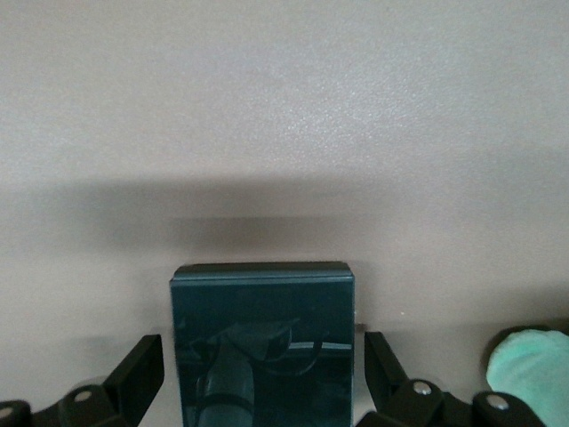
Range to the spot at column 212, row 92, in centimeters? 13.4 cm, roughly.
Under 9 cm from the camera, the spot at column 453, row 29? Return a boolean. false
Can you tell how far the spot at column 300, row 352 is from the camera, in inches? That's 5.3 in.
